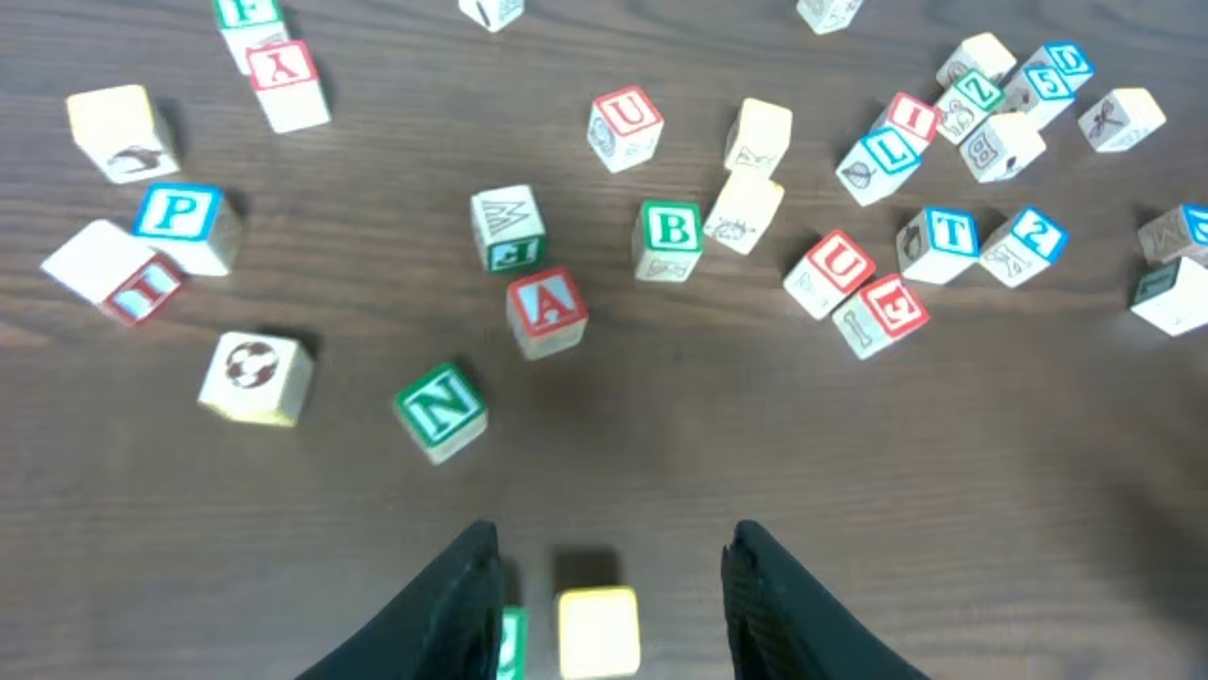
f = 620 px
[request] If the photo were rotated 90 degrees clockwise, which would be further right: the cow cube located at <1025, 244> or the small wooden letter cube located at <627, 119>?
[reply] the small wooden letter cube
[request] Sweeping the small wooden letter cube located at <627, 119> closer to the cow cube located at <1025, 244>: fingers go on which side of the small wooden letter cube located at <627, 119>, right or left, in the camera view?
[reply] left
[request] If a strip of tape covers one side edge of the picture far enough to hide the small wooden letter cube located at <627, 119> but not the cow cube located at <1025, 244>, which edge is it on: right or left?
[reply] left
